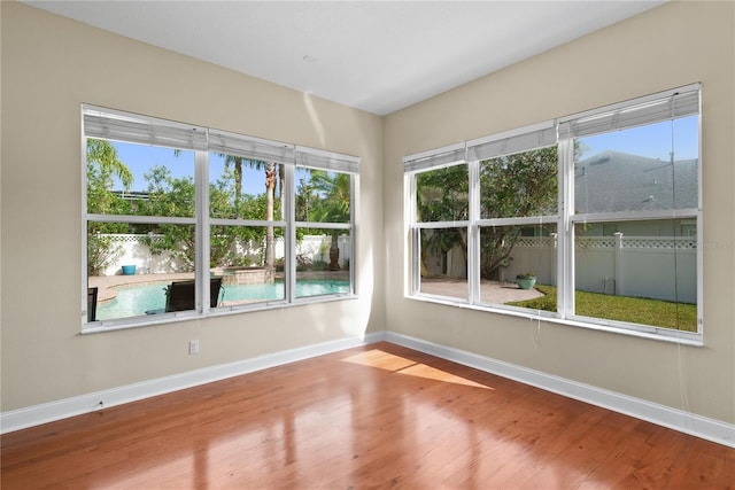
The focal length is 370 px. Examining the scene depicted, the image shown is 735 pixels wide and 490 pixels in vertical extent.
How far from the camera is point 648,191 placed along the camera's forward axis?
2.76 meters

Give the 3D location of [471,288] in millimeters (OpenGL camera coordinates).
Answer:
(1089, -457, -3910)

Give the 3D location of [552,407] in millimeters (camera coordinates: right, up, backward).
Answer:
(1415, -1244, -2846)

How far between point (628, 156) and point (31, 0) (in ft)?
14.5

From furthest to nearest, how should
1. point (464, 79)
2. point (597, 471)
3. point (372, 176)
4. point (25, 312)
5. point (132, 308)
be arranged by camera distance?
point (372, 176), point (464, 79), point (132, 308), point (25, 312), point (597, 471)

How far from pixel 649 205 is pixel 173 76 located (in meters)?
3.95

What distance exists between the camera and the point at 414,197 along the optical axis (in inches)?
181

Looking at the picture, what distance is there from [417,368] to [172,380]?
7.32ft

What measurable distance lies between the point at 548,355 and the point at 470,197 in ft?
5.47

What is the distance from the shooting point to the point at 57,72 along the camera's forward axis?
2715mm

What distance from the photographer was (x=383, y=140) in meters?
4.85

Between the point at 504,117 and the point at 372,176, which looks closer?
the point at 504,117

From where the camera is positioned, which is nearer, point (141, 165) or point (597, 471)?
point (597, 471)

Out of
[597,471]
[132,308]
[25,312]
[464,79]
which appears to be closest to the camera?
[597,471]

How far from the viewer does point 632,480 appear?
200cm

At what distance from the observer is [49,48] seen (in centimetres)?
268

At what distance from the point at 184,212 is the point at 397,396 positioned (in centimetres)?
246

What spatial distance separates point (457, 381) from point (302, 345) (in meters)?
1.66

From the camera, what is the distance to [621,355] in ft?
9.12

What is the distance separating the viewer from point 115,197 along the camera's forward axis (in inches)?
119

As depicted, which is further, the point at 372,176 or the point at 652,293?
the point at 372,176

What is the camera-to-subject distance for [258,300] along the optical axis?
383cm

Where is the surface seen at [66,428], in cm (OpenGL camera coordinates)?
(-208, -127, -257)
